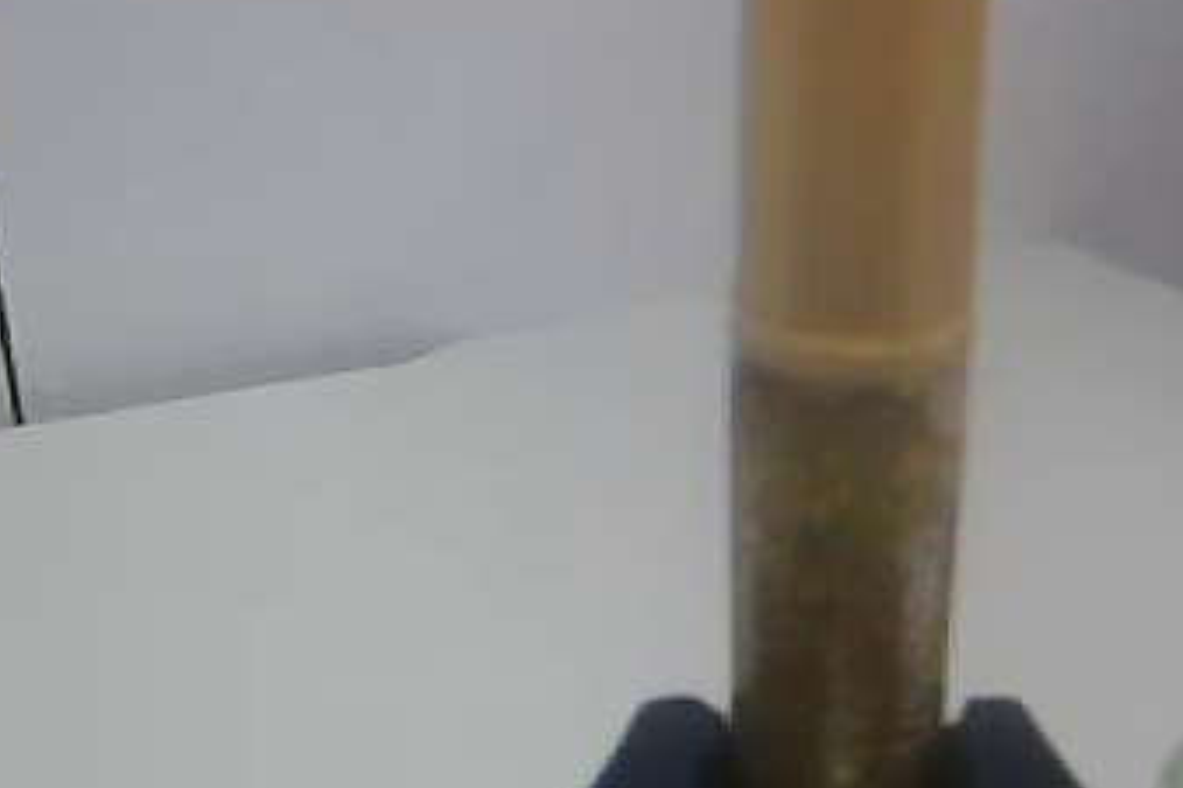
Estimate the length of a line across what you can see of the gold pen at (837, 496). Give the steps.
True size ~ 1.4 cm
Edges: (733, 494), (961, 499)
Apparent size = sqrt((961 - 733)**2 + (499 - 494)**2) = 228 px
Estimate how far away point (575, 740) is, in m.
0.581
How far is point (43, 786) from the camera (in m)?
0.558
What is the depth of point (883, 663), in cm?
10.2
